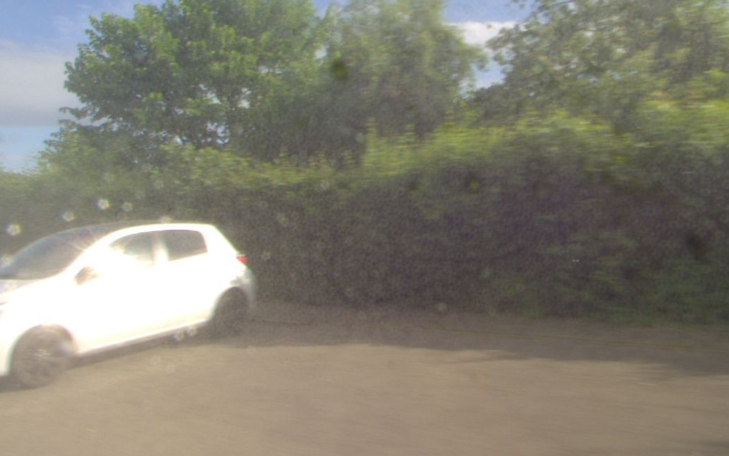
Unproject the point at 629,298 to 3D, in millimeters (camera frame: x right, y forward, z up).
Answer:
(3245, 8161, -832)

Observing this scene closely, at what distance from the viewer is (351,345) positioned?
7.57m

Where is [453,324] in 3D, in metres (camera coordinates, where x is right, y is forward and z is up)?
(1.11, 8.43, -1.15)

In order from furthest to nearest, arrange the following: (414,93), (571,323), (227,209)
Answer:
1. (414,93)
2. (227,209)
3. (571,323)

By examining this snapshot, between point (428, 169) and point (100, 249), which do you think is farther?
point (428, 169)

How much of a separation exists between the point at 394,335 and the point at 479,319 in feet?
4.40

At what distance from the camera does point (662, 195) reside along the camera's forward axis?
319 inches

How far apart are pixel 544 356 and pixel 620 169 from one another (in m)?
3.07

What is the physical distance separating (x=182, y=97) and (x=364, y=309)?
679 inches

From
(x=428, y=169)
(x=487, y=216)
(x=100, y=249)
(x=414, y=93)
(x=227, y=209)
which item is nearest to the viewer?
(x=100, y=249)

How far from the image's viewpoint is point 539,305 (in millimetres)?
8808

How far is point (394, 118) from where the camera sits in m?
13.7

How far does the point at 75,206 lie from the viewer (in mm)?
15410

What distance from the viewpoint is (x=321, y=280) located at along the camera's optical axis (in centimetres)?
1054

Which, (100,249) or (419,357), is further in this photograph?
(100,249)

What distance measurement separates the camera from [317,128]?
1703 centimetres

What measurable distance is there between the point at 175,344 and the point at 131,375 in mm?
1383

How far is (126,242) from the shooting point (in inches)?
328

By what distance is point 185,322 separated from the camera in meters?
8.32

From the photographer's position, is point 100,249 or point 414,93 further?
point 414,93

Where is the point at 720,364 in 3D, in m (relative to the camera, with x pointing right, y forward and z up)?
(3.14, 5.80, -1.15)

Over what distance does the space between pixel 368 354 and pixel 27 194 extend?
12125 millimetres

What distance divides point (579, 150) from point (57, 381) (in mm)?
6645
